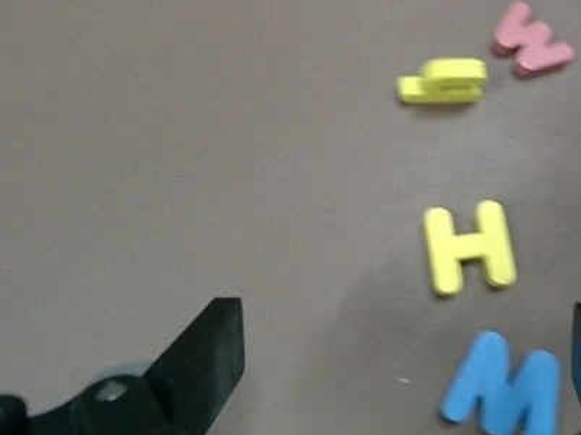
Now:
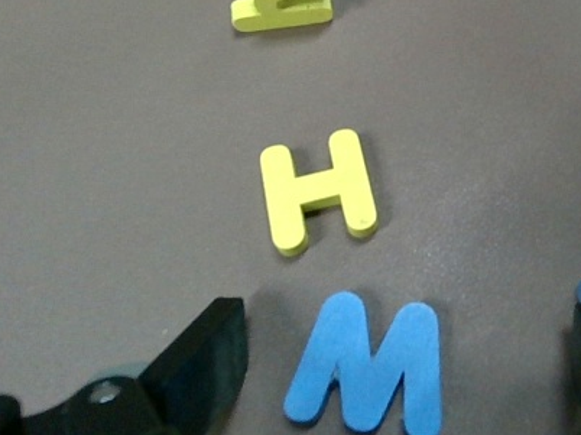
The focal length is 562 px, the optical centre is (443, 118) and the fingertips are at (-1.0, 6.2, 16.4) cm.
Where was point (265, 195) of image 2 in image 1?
[429, 246]
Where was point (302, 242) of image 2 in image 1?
[457, 287]
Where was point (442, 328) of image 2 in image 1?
[560, 369]
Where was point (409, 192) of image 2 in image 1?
[537, 256]
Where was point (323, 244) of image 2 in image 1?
[470, 290]
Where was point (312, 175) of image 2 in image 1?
[466, 236]
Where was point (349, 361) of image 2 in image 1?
[491, 384]
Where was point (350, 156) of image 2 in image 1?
[495, 224]
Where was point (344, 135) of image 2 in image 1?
[490, 206]
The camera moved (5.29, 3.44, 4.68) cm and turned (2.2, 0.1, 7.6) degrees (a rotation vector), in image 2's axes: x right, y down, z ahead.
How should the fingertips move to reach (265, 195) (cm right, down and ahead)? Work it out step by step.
Match in image 1: (429, 246)
Lens distortion: small
Corrected for the turn = (429, 246) rotated by (-2.2, -0.1, -7.6) degrees = (447, 270)
Parallax in x = 447 − 265 = 182 px
Pixels from centre = 447 − 443 = 4 px
Depth = (focal length × move right − pixels from centre × move ahead) / parallax = (562 × 5.29 − 4 × 4.68) / 182 = (2972.98 − 18.72) / 182 = 2954.26 / 182 = 16.2 cm
Right of the camera = (x − centre x) × depth / focal length = (265 − 443) × 16.2 / 562 = -5.1 cm
Down from the camera = (y − centre y) × depth / focal length = (195 − 118) × 16.2 / 562 = 2.2 cm
Offset = (right, down, depth) − fingertips = (-5.1, 2.2, 16.2) − (-1.0, 6.2, 16.4) = (-4.1, -4.0, -0.2) cm
Would closing now pinch that exact spot? no
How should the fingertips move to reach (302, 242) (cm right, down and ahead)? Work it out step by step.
Match in image 1: (457, 287)
Lens distortion: small
Corrected for the turn = (457, 287) rotated by (-2.2, -0.1, -7.6) degrees = (480, 307)
Parallax in x = 480 − 302 = 178 px
Pixels from centre = 480 − 443 = 37 px
Depth = (focal length × move right − pixels from centre × move ahead) / parallax = (562 × 5.29 − 37 × 4.68) / 178 = (2972.98 − 173.16) / 178 = 2799.82 / 178 = 15.7 cm
Right of the camera = (x − centre x) × depth / focal length = (302 − 443) × 15.7 / 562 = -3.9 cm
Down from the camera = (y − centre y) × depth / focal length = (242 − 118) × 15.7 / 562 = 3.5 cm
Offset = (right, down, depth) − fingertips = (-3.9, 3.5, 15.7) − (-1.0, 6.2, 16.4) = (-2.9, -2.7, -0.7) cm
Would closing now pinch that exact spot? no
